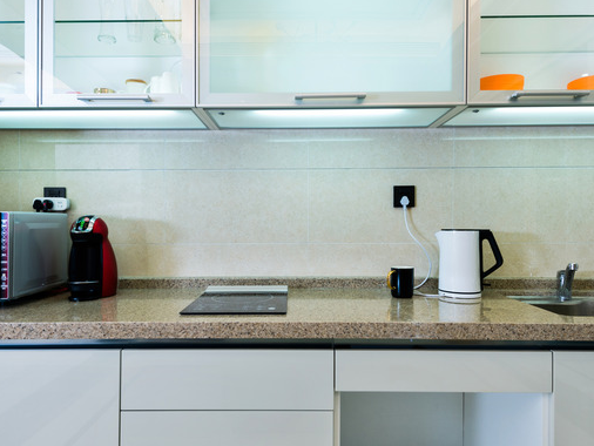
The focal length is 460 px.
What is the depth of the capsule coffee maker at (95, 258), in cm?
155.6
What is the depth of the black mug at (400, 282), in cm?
162.1
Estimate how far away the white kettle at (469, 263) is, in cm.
154.7
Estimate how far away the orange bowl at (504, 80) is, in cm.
147.0
